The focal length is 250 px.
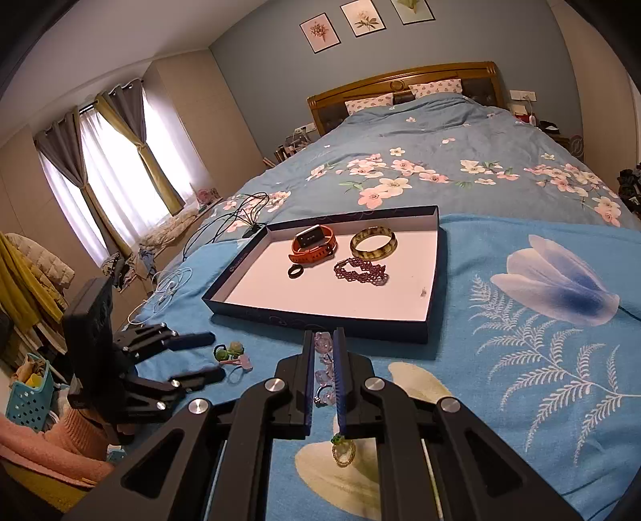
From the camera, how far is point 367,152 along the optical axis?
0.854 metres

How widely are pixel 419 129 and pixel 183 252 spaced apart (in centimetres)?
138.3

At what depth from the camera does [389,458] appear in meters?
0.047

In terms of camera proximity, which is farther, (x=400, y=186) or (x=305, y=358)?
(x=400, y=186)

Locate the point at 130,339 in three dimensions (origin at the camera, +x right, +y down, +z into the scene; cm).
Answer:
(-21.5, 6.9, 20.8)

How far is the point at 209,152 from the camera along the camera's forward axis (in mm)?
2187

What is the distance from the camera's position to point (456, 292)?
0.708ft

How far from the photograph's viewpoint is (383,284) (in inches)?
10.33

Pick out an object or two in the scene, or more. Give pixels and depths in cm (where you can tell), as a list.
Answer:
- bed [460, 131]: 91.0 cm
- blue flower blanket [521, 321]: 16.0 cm
- brown headboard [405, 86]: 151.2 cm
- curtained window [119, 168]

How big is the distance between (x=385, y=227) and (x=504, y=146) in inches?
32.57

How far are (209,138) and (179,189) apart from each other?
656 millimetres

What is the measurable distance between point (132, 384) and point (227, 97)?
3198 mm

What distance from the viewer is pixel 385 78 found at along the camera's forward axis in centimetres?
155.5

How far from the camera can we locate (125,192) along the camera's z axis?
1.777 meters

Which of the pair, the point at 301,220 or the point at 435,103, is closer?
the point at 301,220

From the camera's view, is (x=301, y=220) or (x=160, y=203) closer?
(x=301, y=220)

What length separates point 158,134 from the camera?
6.267 feet

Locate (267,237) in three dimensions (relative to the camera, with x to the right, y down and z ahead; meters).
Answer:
(-0.099, -0.074, 0.441)
